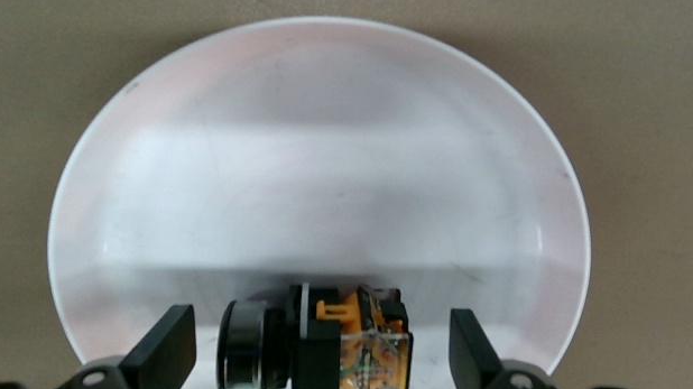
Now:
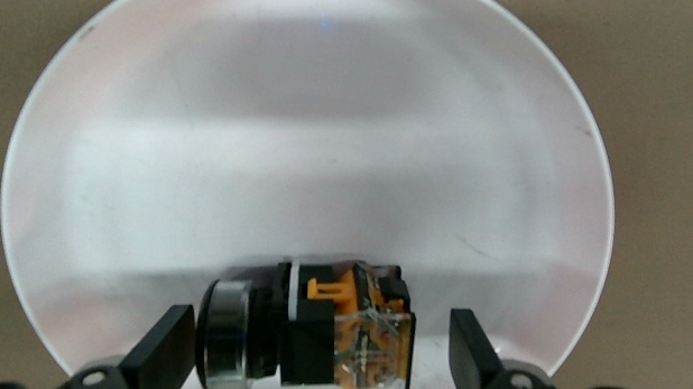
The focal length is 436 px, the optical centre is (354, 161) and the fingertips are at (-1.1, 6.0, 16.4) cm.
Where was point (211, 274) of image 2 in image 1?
[224, 284]
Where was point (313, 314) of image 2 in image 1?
[322, 333]
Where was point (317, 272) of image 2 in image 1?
[325, 295]
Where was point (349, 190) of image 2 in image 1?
[351, 212]
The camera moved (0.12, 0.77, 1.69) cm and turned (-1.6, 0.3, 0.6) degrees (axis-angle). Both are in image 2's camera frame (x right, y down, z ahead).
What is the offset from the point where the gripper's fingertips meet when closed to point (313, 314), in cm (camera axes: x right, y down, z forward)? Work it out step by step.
In image 1: (322, 333)
Lens distortion: small
With the camera's turn undone = (322, 333) rotated by (1.6, -0.3, -0.6) degrees = (322, 319)
Parallax in x = 322 - 313 = 9 px, too small to triangulate
Depth by eye ~ 13.2 cm
Right of the camera = (x - centre x) * depth / focal length = (313 - 354) * 13.2 / 436 = -1.2 cm
Down from the camera = (y - centre y) * depth / focal length = (314 - 161) * 13.2 / 436 = 4.6 cm
Offset = (right, down, depth) - fingertips = (-1.2, 4.6, 13.2) - (-1.1, 6.0, 16.4) = (-0.1, -1.4, -3.2) cm
Between the fingers? maybe
